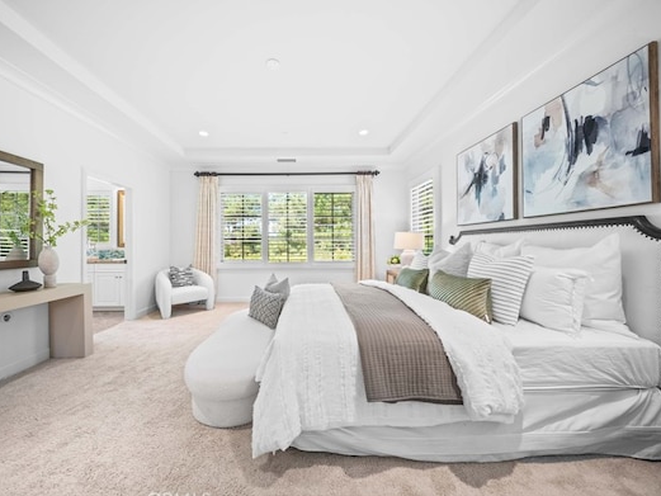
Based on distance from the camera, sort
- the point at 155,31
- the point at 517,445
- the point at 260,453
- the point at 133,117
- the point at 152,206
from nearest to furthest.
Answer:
the point at 260,453 < the point at 517,445 < the point at 155,31 < the point at 133,117 < the point at 152,206

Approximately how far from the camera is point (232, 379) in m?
1.77

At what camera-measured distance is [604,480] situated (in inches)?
65.6

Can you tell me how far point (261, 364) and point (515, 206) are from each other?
265 cm

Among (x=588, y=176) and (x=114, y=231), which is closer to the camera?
(x=588, y=176)

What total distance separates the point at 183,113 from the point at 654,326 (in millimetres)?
4447

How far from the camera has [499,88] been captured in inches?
118

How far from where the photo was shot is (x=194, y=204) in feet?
18.1

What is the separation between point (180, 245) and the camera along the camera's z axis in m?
5.53

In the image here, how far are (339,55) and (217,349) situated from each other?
246cm

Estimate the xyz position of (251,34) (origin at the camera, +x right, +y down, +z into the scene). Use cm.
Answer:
(-60, -158, 219)

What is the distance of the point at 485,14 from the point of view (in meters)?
2.14

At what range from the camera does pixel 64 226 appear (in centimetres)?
290

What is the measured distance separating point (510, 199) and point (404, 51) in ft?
5.39

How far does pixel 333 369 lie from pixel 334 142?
3.99 meters

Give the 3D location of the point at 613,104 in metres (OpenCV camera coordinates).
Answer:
(1.75, -0.90, 2.11)

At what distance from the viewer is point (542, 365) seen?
5.77 feet

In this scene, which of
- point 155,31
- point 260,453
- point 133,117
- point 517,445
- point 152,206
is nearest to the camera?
point 260,453

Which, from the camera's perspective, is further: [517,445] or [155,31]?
[155,31]

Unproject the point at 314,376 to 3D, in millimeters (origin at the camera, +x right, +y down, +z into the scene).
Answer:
(-98, 647, 1583)

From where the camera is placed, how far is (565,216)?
2512mm

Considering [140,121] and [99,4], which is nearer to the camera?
[99,4]

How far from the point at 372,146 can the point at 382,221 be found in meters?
1.41
